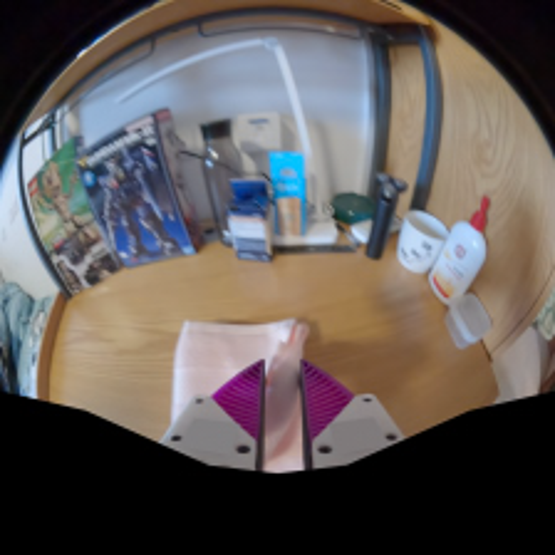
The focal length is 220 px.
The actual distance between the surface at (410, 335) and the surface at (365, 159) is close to 46 centimetres.
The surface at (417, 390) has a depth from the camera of 22 centimetres.
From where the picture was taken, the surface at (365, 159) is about 49 centimetres away.
